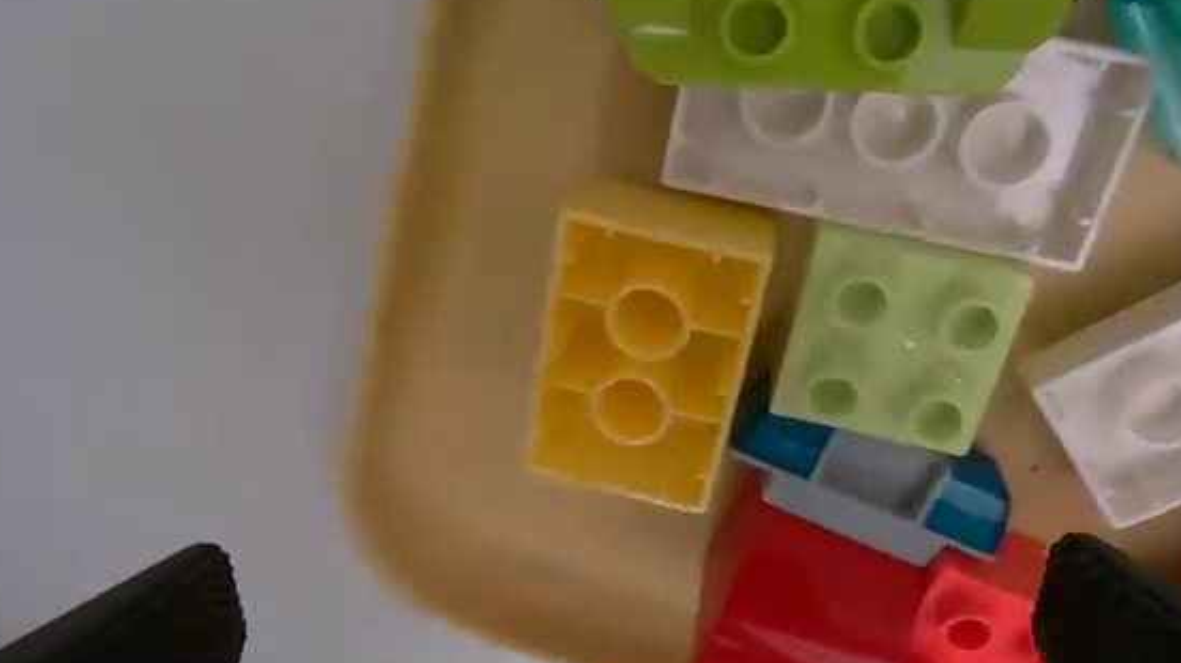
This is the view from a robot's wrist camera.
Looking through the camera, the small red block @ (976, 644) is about 155 millimetres away.
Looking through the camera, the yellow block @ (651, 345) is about 139 millimetres away.
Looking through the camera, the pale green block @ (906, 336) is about 136 millimetres away.
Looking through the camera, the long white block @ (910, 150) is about 130 millimetres away.
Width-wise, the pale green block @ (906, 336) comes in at 35 millimetres.
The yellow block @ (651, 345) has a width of 34 millimetres.
